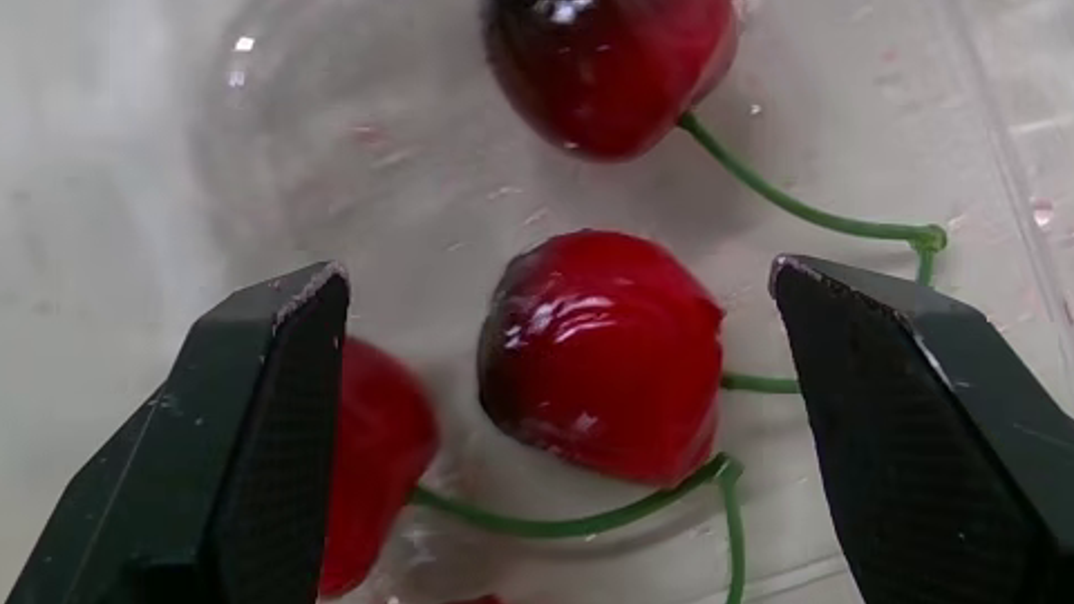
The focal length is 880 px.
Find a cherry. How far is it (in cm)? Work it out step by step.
Location: (603, 356)
Endpoints: (485, 322), (721, 381)
Span in the image = √((721 - 485)² + (381 - 322)²) = 243 px
Physical span ≈ 2.9 cm
Distance = focal length · physical span / span in the image = 880 · 2.9 / 243 = 10.5 cm
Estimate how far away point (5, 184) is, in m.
0.133
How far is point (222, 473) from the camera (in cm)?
6.4
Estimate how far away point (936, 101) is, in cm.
11.9
